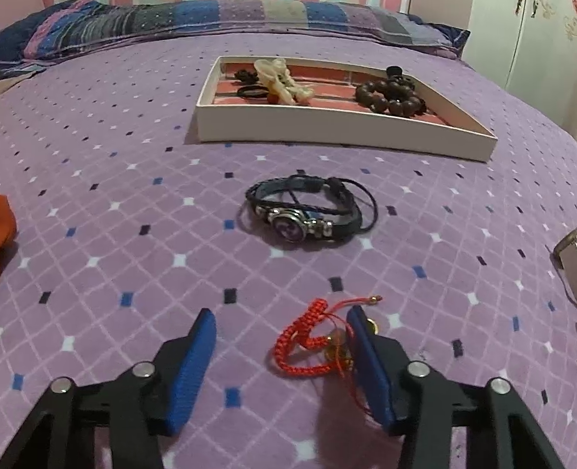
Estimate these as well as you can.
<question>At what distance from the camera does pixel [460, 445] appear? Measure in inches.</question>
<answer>Roughly 3.4 in.</answer>
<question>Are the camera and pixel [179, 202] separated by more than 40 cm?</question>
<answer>no</answer>
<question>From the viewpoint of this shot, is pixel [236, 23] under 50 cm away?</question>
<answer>no</answer>
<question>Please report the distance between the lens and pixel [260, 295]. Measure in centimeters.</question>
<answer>Somewhere near 14.0 cm.</answer>
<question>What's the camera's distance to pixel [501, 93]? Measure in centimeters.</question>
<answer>The camera is 71.8 cm from pixel [501, 93].</answer>
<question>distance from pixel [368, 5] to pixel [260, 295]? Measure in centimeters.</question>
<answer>Just about 193.8 cm.</answer>
